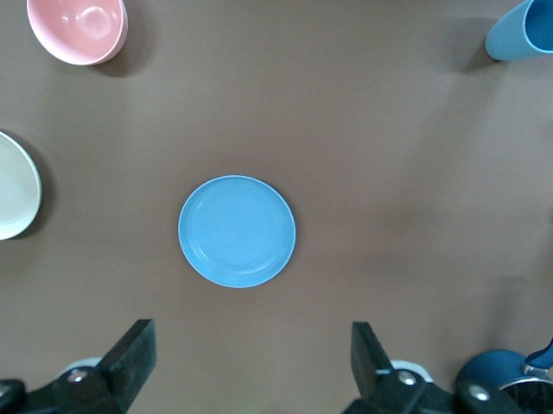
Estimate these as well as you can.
am i left of the blue plate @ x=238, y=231
(Y/N)
N.
What is the forward (approach-axis) distance from the jaw tips to the blue plate, in centimeters?
About 41.8 cm.
